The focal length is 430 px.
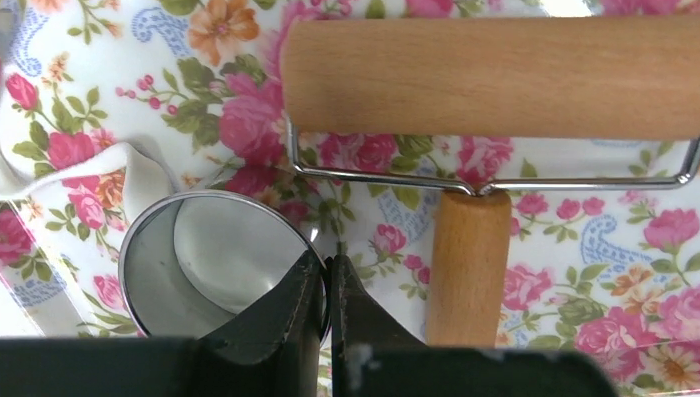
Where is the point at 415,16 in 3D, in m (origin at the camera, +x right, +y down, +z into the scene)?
(0.019, -0.052, 0.125)

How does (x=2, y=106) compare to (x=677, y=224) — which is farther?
(x=2, y=106)

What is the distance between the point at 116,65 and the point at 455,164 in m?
0.124

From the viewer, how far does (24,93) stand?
0.166 metres

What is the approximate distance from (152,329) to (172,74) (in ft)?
0.304

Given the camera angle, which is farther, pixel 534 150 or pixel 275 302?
pixel 534 150

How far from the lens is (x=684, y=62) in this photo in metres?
0.095

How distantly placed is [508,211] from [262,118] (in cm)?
8.6

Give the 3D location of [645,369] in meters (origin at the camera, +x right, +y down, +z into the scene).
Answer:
(0.103, 0.059, 0.148)

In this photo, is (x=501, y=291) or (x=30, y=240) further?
(x=30, y=240)

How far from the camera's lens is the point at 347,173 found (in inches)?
5.43

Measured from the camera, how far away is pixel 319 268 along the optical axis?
0.128 metres

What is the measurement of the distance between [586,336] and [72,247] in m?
0.216

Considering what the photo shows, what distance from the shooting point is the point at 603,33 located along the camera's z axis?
98 millimetres

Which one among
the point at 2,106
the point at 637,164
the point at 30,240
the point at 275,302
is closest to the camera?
the point at 275,302

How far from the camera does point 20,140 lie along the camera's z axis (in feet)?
0.571

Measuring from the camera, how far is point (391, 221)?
0.149 metres

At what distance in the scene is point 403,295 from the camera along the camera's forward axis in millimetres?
159

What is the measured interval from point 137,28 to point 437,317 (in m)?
0.140

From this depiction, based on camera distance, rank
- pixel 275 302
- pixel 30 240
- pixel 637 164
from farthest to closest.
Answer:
pixel 30 240 → pixel 637 164 → pixel 275 302

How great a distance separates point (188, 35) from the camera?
0.477 ft

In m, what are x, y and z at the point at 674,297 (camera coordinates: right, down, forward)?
(0.110, 0.034, 0.146)

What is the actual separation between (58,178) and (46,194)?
0.014m
